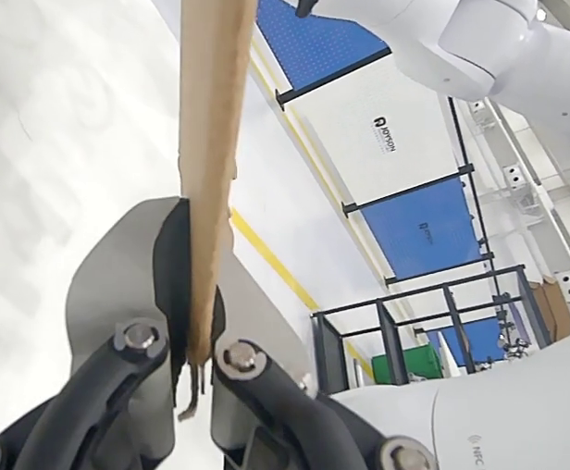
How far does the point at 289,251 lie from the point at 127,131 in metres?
2.23

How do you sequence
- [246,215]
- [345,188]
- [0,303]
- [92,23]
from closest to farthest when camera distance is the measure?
[0,303], [92,23], [246,215], [345,188]

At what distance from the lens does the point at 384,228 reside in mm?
4279

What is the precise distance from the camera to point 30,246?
0.840 feet

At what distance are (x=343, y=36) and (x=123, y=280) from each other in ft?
10.95

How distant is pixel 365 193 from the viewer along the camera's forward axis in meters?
4.09

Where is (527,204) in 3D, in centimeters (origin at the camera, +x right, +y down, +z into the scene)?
(247.4, -31.8, 505.3)

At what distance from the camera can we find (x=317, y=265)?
3.03 metres

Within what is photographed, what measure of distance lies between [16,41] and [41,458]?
0.33m

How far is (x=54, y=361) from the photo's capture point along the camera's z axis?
0.25m

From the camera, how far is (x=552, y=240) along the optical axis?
16.344 feet

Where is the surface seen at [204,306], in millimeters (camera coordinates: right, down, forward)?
(-19, 17, 104)

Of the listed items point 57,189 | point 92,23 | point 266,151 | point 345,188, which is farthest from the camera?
point 345,188

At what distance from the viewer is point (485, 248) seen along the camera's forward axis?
4.35 metres

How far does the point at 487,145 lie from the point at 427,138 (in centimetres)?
173.8

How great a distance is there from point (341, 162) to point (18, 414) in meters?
3.80

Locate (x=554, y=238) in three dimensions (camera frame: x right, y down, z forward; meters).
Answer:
(2.696, 0.034, 4.977)

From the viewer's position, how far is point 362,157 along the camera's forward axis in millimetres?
3848

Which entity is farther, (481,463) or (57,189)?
(481,463)

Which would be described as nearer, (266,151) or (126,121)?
(126,121)

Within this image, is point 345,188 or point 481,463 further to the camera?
point 345,188

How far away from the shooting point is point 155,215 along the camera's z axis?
118 mm

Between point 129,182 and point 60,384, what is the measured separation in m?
0.20
